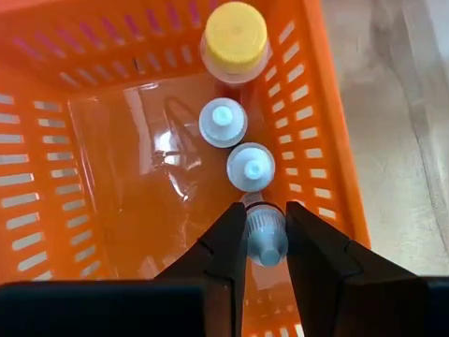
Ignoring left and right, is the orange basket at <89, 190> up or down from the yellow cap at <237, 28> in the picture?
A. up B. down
B
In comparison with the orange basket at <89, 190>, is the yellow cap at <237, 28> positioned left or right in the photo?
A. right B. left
A
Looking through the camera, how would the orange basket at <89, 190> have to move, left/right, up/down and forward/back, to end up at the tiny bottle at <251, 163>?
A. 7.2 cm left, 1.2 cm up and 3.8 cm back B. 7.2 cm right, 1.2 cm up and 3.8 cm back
B
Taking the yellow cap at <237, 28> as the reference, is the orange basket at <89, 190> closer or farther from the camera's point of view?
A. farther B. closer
A
